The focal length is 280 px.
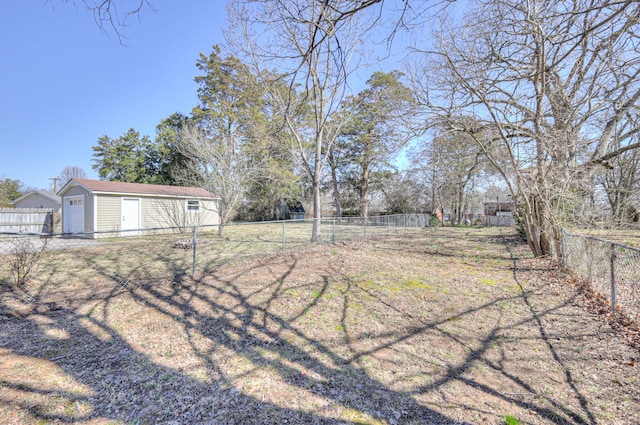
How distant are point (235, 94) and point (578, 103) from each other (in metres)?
18.6

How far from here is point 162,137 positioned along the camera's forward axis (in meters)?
21.6

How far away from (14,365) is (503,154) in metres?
9.87

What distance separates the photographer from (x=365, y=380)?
2568 millimetres

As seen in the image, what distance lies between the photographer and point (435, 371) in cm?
271

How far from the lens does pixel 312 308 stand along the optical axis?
13.6 feet

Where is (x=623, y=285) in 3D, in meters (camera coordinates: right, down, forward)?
(4.63, 1.11, 4.27)

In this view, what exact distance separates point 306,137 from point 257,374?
15627mm

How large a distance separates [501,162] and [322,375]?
793cm

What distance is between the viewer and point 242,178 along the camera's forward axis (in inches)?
501

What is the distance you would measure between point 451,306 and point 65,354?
4915 mm

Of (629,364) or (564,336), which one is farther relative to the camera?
(564,336)

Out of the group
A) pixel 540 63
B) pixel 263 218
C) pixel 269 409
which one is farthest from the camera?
pixel 263 218

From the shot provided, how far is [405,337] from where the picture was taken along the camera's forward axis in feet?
11.1

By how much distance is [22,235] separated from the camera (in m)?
4.66

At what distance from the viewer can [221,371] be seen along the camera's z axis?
2.68 m

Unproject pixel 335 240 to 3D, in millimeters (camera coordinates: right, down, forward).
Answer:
(576, 1041, 10414)

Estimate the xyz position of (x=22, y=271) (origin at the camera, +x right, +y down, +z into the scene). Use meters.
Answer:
(-5.45, 1.08, 5.14)

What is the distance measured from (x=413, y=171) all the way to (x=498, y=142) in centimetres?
1460

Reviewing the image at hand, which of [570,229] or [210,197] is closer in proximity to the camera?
[570,229]

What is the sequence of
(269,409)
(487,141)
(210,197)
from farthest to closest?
(210,197)
(487,141)
(269,409)

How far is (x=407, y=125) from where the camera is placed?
8.02 m
